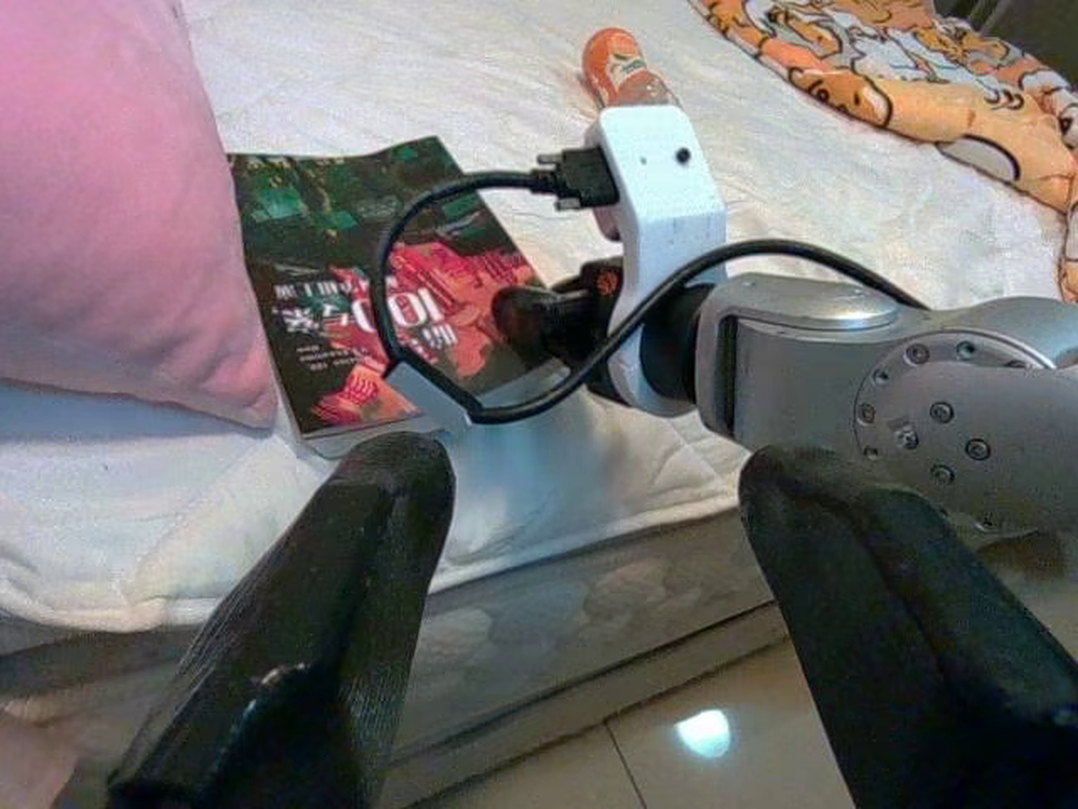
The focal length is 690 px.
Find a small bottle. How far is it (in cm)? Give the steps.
Pixel: (619, 76)
Edges: (596, 96), (645, 63)
Size in pixels = sqrt((645 - 596)**2 + (96 - 63)**2) = 59 px
Real size ~ 5.3 cm
Distance from the camera = focal length * real size / size in pixels = 690 * 5.3 / 59 = 62.0 cm
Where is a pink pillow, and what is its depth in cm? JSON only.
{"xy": [125, 290], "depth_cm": 22.9}
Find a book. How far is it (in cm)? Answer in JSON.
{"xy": [315, 214], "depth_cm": 38.9}
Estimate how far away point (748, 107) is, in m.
0.760
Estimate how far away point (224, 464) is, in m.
0.285
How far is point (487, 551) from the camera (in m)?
0.350
